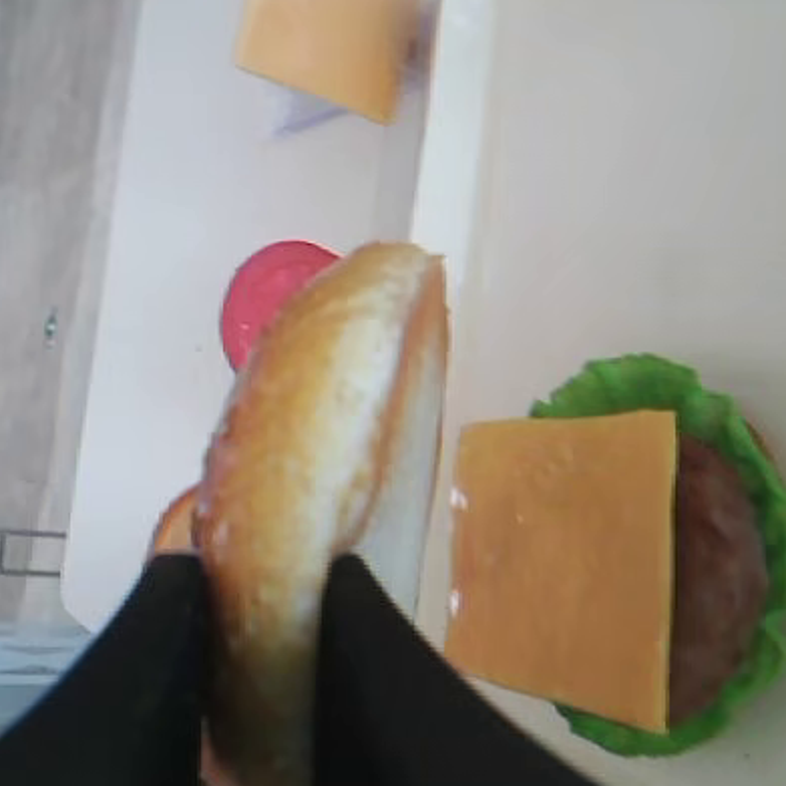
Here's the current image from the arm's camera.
**how long is the patty seen at (722,577) actually, not in the image
1: 17.0 cm
2: 6.4 cm
3: 10.4 cm
4: 27.7 cm**
2

**Let me know the depth of the patty seen at (722,577).
1: 13.4 cm
2: 26.1 cm
3: 50.5 cm**
2

